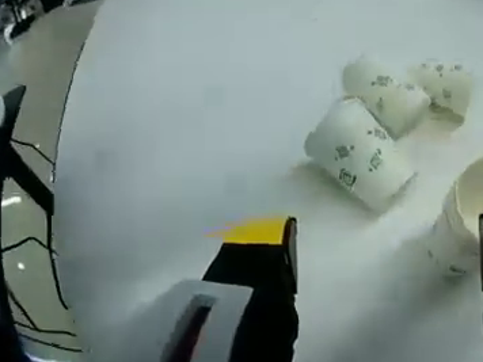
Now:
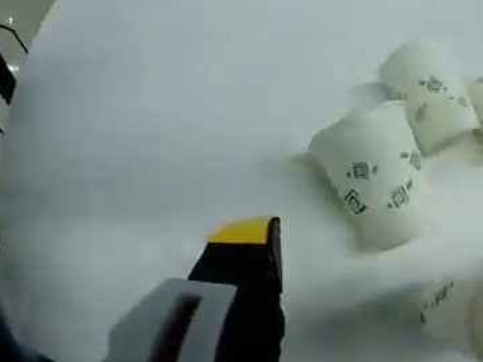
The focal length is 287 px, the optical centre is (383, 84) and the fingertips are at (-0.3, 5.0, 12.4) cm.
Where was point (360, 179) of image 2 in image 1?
[344, 158]
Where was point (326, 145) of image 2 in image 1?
[316, 146]
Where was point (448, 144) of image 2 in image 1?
[414, 123]
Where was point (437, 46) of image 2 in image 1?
[378, 51]
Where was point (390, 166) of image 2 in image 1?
[361, 142]
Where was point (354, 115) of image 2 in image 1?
[326, 115]
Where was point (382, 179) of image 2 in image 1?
[359, 153]
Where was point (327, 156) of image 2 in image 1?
[319, 154]
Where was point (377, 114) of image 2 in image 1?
[341, 109]
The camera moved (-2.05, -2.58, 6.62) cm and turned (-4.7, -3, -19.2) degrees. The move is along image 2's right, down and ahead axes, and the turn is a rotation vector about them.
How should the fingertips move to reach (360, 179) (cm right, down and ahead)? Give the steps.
Same point in image 1: (344, 158)
Lens distortion: small
With the camera's turn undone = (344, 158) rotated by (4.7, 3, 19.2) degrees = (342, 119)
Parallax in y = 119 - 179 = -60 px
Pixels from centre = 119 - 84 = 35 px
Depth = (focal length · move down - pixels from centre · move ahead) / parallax = (287 · (-2.58) - 35 · 6.62) / (-60) = (-740.46 - 231.7) / (-60) = -972.16 / (-60) = 16.2 cm
Right of the camera ≈ -1.4 cm
Down from the camera ≈ 5.6 cm
Offset = (right, down, depth) - fingertips = (-1.4, 5.6, 16.2) - (-0.3, 5.0, 12.4) = (-1.1, 0.6, 3.8) cm
Between the fingers? no
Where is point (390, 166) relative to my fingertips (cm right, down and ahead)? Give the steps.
Same point in image 1: (361, 142)
Lens distortion: small
With the camera's turn undone = (361, 142) rotated by (4.7, 3, 19.2) degrees = (362, 110)
Parallax in y = 110 - 166 = -56 px
Pixels from centre = 110 - 84 = 26 px
Depth = (focal length · move down - pixels from centre · move ahead) / parallax = (287 · (-2.58) - 26 · 6.62) / (-56) = (-740.46 - 172.12) / (-56) = -912.58 / (-56) = 16.3 cm
Right of the camera = (x - centre x) · depth / focal length = (390 - 383) · 16.3 / 287 = 0.4 cm
Down from the camera = (y - centre y) · depth / focal length = (166 - 84) · 16.3 / 287 = 4.7 cm
Offset = (right, down, depth) - fingertips = (0.4, 4.7, 16.3) - (-0.3, 5.0, 12.4) = (0.7, -0.3, 3.9) cm
Between the fingers? no
